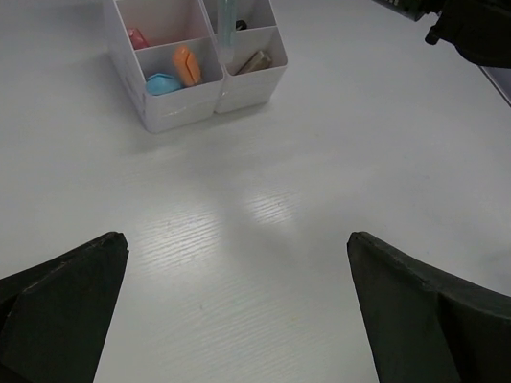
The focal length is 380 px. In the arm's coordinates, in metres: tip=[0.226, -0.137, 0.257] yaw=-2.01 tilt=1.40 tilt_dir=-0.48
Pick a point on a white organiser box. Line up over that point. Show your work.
White organiser box: at (166, 0)
Where the gripper would land: (179, 336)
Gap right in the image ≈ -0.055 m
Gap up in the image ≈ 0.336 m
Image right, in the arm's axes = (cos(yaw), sin(yaw)) = (cos(-2.01), sin(-2.01)) = (-0.425, -0.905)
Image up, in the arm's axes = (-sin(yaw), cos(yaw)) = (0.905, -0.425)
Move = gap right * image right + gap up * image up = -0.055 * (-0.425, -0.905) + 0.336 * (0.905, -0.425) = (0.327, -0.093) m
New position = tip + move = (0.226, -0.137) + (0.327, -0.093) = (0.553, -0.230) m
Length of the move = sqrt(0.327^2 + (-0.093)^2) = 0.340 m
Lined up to begin with (within 0.02 m)? 0.340 >= 0.02, so no
